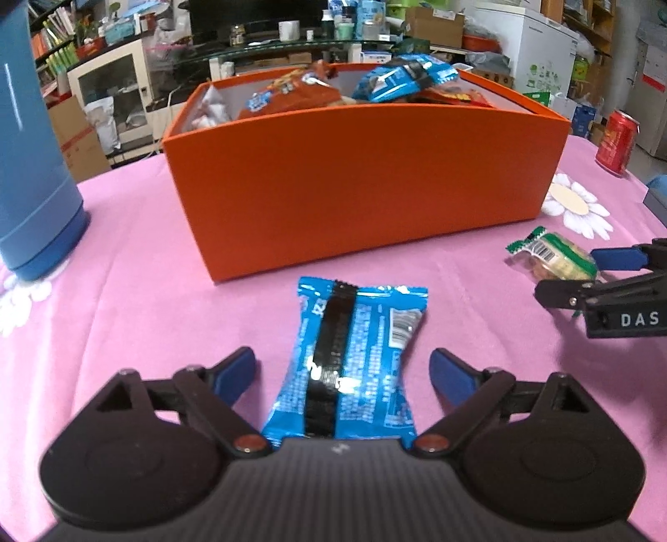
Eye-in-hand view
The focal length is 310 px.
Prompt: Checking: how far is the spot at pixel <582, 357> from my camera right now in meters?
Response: 0.150 meters

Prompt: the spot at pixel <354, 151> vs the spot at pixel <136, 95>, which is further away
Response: the spot at pixel <136, 95>

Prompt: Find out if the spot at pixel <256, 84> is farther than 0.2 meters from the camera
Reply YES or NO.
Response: YES

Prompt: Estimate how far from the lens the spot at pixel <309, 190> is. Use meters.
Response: 0.165 meters

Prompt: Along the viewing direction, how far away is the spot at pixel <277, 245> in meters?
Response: 0.187 meters

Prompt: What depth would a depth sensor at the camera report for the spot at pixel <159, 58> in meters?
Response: 1.011 meters

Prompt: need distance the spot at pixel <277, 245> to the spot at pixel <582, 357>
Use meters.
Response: 0.210 meters

